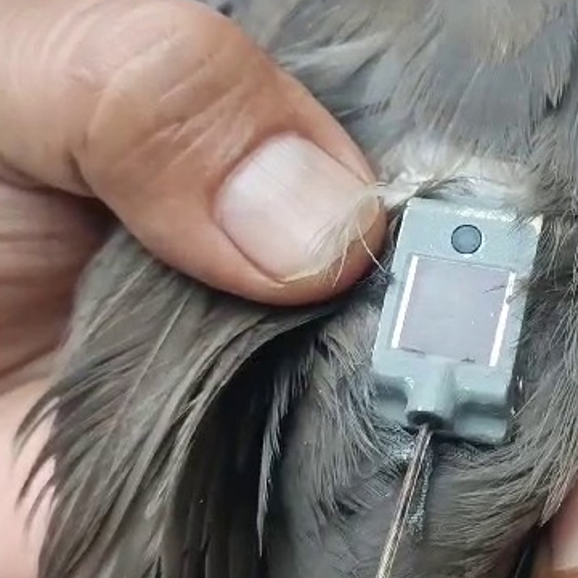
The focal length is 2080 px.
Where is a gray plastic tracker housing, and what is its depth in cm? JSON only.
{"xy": [455, 320], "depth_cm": 20.8}
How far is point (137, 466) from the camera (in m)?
0.214
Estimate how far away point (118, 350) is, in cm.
22.2
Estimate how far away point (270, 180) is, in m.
0.226
